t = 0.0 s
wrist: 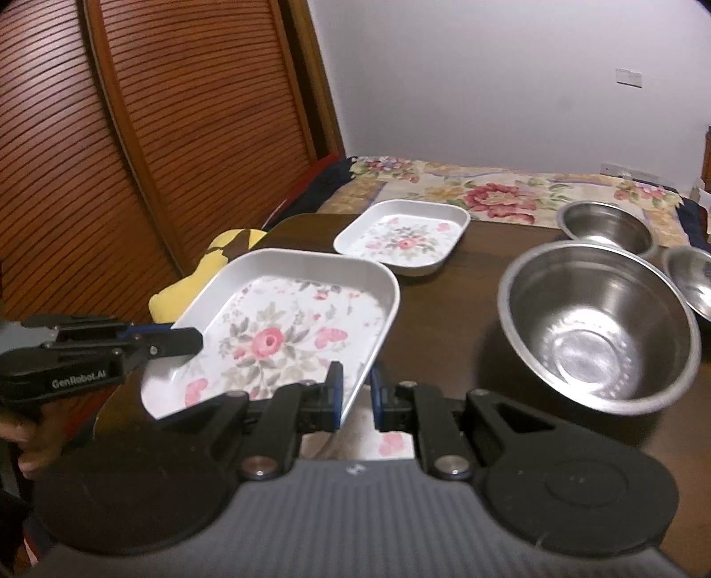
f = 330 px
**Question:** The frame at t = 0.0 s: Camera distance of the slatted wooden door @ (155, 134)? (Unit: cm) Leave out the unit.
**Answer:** 68

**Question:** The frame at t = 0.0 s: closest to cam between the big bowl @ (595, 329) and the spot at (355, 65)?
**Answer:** big bowl @ (595, 329)

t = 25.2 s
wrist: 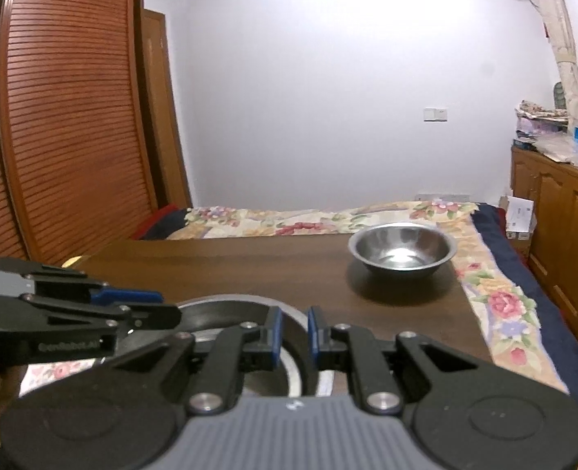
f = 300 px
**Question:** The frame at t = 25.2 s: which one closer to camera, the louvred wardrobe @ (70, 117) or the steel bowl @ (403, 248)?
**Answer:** steel bowl

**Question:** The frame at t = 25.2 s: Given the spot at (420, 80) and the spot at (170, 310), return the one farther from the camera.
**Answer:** spot at (420, 80)

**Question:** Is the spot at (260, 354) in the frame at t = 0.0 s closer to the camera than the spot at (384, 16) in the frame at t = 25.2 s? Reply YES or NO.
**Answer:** YES

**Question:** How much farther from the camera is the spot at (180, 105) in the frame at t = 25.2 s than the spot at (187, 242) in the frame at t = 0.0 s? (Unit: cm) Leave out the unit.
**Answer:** 140

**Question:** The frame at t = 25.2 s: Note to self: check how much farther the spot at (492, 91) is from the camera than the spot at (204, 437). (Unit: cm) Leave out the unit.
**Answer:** 153

